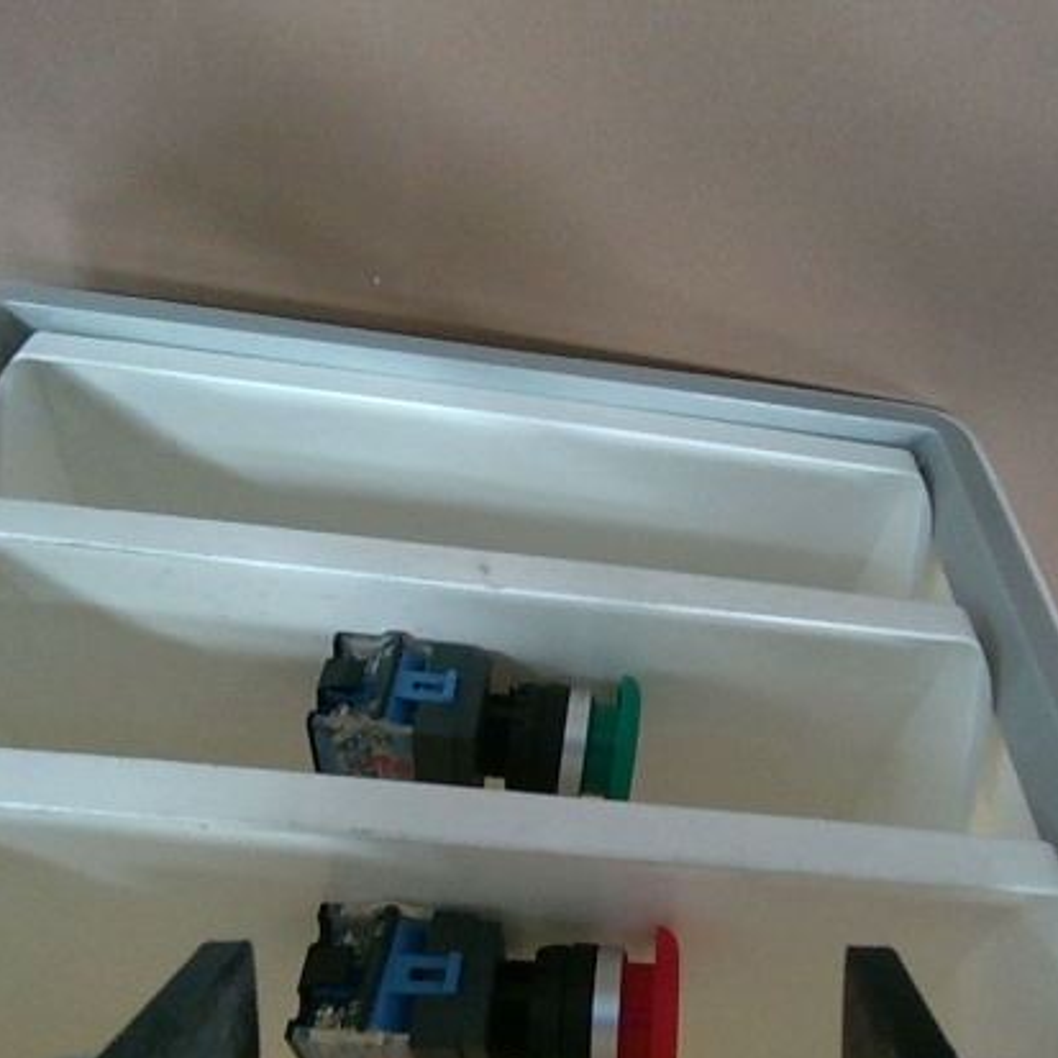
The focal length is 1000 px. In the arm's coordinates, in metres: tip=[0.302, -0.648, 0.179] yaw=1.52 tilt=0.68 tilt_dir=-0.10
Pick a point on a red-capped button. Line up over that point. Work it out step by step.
Red-capped button: at (493, 1005)
Spot straight below the gripper: (564, 846)
Error right in the image ~ -0.015 m
Error up in the image ~ -0.035 m
Image right, in the arm's axes = (cos(yaw), sin(yaw)) = (cos(1.52), sin(1.52)) = (0.051, 0.999)
Image up, in the arm's axes = (-sin(yaw), cos(yaw)) = (-0.999, 0.051)
Move = error right * image right + error up * image up = -0.015 * (0.051, 0.999) + (-0.035) * (-0.999, 0.051) = (0.034, -0.017) m
New position = tip + move = (0.302, -0.648) + (0.034, -0.017) = (0.336, -0.665) m
Distance to move = sqrt(0.034**2 + (-0.017)**2) = 0.038 m
Lined up to begin with (within 0.02 m)? 0.038 >= 0.02, so no
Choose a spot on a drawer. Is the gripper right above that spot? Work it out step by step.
Drawer: at (47, 872)
Spot straight below the gripper: (564, 846)
Error right in the image ~ -0.100 m
Error up in the image ~ -0.005 m
Image right, in the arm's axes = (cos(yaw), sin(yaw)) = (cos(1.52), sin(1.52)) = (0.051, 0.999)
Image up, in the arm's axes = (-sin(yaw), cos(yaw)) = (-0.999, 0.051)
Move = error right * image right + error up * image up = -0.100 * (0.051, 0.999) + (-0.005) * (-0.999, 0.051) = (0.000, -0.100) m
New position = tip + move = (0.302, -0.648) + (0.000, -0.100) = (0.302, -0.748) m
Distance to move = sqrt(0.000**2 + (-0.100)**2) = 0.100 m
Lined up (within 0.02 m)? 0.100 >= 0.02, so no
